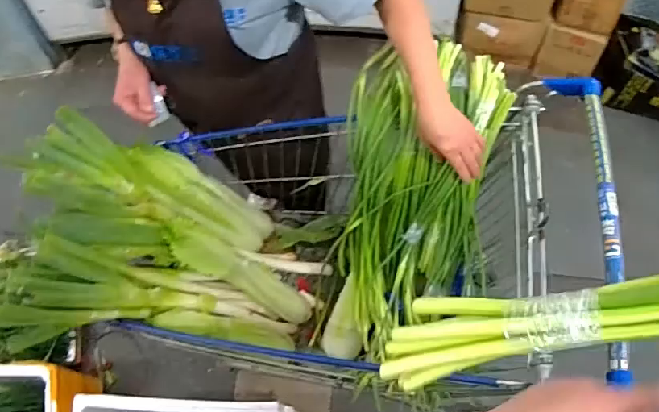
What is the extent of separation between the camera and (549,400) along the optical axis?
31.1 cm

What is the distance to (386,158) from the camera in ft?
2.724

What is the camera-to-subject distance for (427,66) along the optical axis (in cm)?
70.9

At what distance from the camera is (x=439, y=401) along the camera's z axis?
30.23 inches

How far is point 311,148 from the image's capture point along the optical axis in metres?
0.944

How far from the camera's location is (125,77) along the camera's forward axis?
74.0 cm

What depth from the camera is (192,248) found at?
873 millimetres

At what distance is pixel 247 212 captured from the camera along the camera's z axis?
3.431ft

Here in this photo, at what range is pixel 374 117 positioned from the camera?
0.822 m
